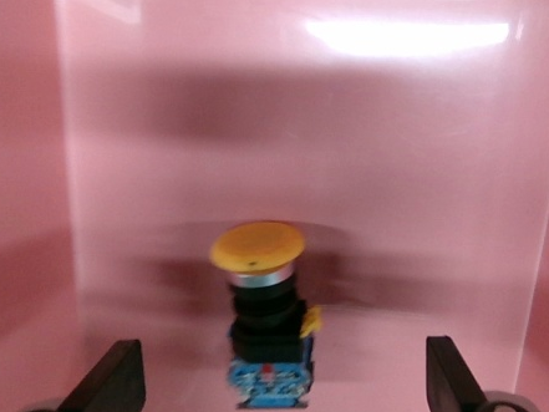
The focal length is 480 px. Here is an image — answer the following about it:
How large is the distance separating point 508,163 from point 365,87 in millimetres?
69

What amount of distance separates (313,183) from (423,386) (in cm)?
11.4

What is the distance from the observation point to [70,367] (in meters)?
0.25

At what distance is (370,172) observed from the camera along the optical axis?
20.5 cm

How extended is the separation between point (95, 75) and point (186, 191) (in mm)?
63

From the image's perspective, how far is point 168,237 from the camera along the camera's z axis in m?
0.23

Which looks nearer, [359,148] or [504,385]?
[359,148]

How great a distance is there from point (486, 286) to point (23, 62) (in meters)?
0.22

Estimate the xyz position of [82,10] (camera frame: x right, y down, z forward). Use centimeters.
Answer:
(-7.9, -8.1, 20.3)

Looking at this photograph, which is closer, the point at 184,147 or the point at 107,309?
the point at 184,147

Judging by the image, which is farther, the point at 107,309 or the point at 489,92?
the point at 107,309

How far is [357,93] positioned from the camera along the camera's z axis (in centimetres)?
19.6

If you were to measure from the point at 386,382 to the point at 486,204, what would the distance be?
0.10 meters

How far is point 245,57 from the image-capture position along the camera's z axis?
19.9 cm

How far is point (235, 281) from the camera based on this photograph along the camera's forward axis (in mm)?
207

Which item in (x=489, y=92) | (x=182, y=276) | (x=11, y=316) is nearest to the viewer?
(x=489, y=92)

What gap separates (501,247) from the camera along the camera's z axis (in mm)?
205

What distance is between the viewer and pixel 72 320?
24.4 centimetres

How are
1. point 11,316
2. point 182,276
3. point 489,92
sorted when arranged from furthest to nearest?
point 182,276
point 11,316
point 489,92

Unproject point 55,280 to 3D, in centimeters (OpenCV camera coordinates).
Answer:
(-9.9, 3.4, 22.9)

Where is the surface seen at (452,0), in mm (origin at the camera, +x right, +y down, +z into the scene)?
(70, -81, 179)

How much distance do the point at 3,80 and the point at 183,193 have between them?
0.267ft

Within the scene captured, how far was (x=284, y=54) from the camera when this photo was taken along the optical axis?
0.642 ft
